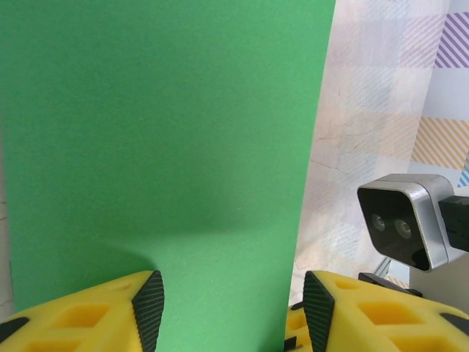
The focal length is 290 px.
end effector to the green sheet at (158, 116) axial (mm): 20
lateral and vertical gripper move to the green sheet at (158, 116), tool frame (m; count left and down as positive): [0.023, -0.050]
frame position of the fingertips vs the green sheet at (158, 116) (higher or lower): lower
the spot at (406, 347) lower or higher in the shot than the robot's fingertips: lower
